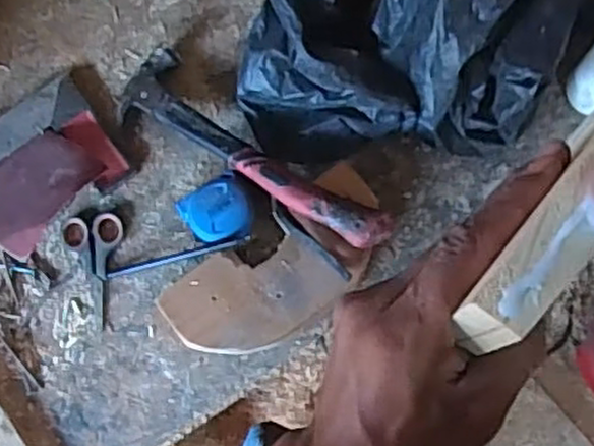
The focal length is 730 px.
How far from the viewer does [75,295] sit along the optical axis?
66.9cm

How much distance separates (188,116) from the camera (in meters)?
0.69

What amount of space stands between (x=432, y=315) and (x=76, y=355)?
460 mm

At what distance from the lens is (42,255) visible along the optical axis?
0.68 m

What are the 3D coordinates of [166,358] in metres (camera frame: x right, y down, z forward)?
(-0.120, 0.124, 0.656)

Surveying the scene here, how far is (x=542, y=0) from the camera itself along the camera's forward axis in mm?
611

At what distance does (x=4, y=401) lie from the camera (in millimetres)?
640

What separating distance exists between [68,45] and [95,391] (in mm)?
341

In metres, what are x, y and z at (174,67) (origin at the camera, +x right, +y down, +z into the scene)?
(-0.117, -0.144, 0.712)

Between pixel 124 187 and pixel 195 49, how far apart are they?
151 millimetres

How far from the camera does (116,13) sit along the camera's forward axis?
0.74m

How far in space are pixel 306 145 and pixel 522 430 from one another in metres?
0.94

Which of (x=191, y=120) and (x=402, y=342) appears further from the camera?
(x=191, y=120)

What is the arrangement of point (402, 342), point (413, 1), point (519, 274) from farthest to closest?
point (413, 1) > point (402, 342) > point (519, 274)

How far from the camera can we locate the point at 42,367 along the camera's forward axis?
651 mm

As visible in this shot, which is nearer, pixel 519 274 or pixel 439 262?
pixel 519 274

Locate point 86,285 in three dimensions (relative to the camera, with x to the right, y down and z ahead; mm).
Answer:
(-197, 58, 671)

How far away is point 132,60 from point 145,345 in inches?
10.88

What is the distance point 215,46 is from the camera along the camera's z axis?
2.408ft

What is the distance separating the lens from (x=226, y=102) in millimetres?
722

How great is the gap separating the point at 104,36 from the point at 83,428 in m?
0.38

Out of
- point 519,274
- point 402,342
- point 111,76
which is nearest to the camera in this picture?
point 519,274

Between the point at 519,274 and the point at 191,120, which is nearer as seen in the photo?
the point at 519,274
